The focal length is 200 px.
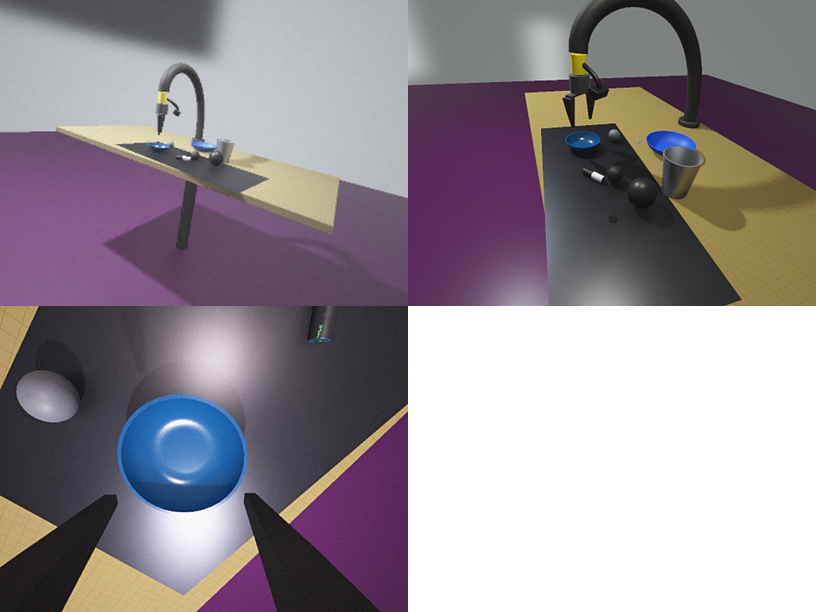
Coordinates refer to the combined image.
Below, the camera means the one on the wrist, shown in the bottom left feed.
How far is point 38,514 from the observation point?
0.726 ft

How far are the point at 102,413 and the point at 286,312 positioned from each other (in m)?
0.180

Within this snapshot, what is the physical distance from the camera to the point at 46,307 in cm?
15.3

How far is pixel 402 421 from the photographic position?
3.355ft

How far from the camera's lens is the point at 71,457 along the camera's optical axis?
198 millimetres

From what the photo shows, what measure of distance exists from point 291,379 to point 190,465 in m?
0.123

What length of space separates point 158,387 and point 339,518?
146.0 centimetres

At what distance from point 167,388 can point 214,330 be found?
0.061m

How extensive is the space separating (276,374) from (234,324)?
0.054 metres

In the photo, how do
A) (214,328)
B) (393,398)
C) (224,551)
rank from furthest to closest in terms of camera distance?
(224,551)
(393,398)
(214,328)

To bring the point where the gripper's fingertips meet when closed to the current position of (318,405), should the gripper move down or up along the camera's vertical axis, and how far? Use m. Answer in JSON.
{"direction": "up", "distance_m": 0.073}

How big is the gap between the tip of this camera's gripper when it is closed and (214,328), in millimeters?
139

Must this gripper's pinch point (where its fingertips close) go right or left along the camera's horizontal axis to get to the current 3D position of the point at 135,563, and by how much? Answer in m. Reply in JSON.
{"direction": "left", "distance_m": 0.075}

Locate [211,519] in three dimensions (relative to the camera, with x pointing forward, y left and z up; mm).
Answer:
(228, -9, -70)

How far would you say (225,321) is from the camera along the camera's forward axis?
15.8 centimetres

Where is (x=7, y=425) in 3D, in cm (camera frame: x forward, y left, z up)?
(18.5, 18.6, 3.2)

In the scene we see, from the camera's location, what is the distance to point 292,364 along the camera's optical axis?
170mm

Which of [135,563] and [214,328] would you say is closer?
[214,328]

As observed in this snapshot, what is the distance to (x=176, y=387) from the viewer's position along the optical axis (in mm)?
175

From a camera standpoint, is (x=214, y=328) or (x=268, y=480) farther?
(x=268, y=480)

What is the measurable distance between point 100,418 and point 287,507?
0.721ft

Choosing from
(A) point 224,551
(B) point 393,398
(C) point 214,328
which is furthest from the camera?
(A) point 224,551

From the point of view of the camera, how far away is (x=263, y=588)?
1458 millimetres

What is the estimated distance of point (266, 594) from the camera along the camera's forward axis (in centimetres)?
148.0

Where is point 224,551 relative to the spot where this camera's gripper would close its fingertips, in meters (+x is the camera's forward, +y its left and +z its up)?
(0.130, -0.039, -0.093)

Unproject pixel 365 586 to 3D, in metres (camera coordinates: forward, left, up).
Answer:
(1.468, -1.213, -0.956)

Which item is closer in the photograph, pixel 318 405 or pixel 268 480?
pixel 318 405
